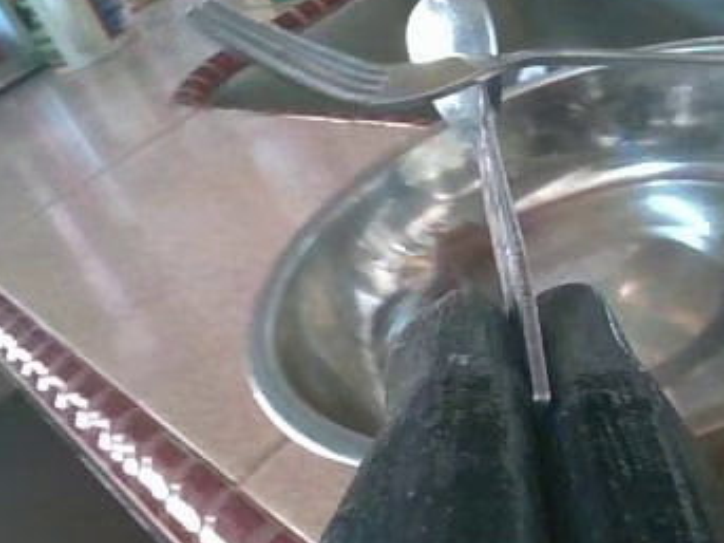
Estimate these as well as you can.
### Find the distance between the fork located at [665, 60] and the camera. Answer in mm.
About 195 millimeters.

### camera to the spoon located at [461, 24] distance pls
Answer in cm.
About 18.5 centimeters.

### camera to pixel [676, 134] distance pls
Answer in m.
About 0.208 meters.

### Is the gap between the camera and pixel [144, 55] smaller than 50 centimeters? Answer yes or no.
No.

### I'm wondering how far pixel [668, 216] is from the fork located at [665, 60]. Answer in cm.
About 3.8 centimeters.

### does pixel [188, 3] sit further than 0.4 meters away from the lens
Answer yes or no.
Yes.

